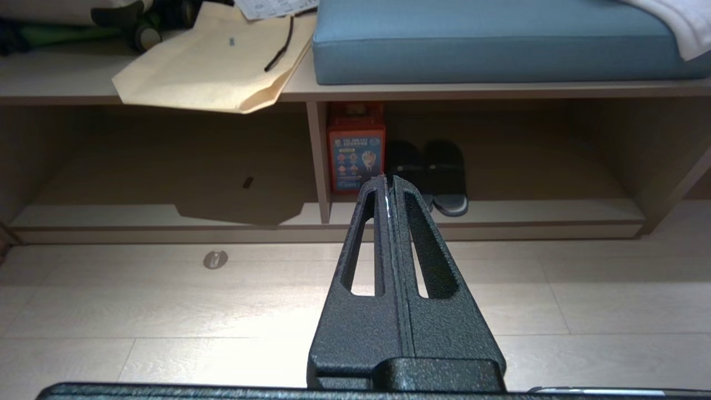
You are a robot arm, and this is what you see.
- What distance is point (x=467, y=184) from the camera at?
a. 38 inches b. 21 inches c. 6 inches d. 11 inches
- a
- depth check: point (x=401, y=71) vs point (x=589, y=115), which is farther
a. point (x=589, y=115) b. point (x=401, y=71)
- a
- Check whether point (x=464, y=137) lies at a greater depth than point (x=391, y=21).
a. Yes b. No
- a
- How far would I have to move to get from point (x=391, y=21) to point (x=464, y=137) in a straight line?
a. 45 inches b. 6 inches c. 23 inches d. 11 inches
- c
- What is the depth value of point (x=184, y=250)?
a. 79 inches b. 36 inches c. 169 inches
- b
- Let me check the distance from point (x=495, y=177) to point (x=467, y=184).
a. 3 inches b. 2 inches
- a
